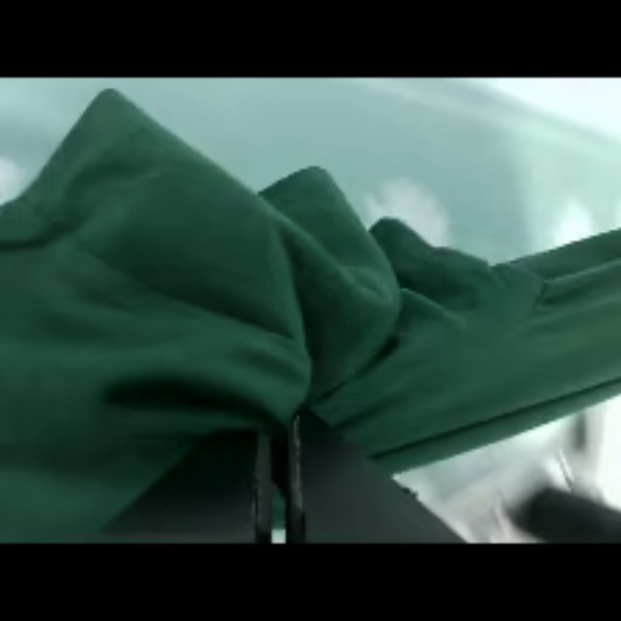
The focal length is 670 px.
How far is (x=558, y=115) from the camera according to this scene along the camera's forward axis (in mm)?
535

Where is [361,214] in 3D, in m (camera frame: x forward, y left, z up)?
(0.379, -0.041, 0.061)

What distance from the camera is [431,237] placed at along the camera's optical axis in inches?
16.87

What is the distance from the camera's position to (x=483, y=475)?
49.2cm

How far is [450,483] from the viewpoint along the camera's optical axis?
1.516 feet

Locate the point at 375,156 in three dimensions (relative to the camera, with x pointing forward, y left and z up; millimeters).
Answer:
(383, -49, 95)

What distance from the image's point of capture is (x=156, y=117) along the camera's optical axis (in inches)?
11.11

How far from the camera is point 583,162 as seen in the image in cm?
57.6

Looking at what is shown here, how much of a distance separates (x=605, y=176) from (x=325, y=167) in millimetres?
378

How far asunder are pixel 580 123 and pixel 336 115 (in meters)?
0.31

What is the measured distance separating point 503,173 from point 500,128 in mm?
32

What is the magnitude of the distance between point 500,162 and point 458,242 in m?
0.08

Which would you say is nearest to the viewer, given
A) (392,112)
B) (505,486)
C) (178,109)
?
(178,109)

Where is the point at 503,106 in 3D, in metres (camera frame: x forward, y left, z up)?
(0.475, -0.152, 0.153)

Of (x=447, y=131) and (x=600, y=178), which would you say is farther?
(x=600, y=178)

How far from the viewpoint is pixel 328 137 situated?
0.35m

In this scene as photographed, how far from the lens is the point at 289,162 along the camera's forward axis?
13.26 inches

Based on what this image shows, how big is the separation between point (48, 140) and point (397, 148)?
216 millimetres

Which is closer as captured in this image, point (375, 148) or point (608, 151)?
point (375, 148)

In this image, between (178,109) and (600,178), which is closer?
(178,109)

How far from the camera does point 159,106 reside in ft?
0.93

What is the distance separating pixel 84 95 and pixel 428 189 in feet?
0.77

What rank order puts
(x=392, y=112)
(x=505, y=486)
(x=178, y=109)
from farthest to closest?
1. (x=505, y=486)
2. (x=392, y=112)
3. (x=178, y=109)
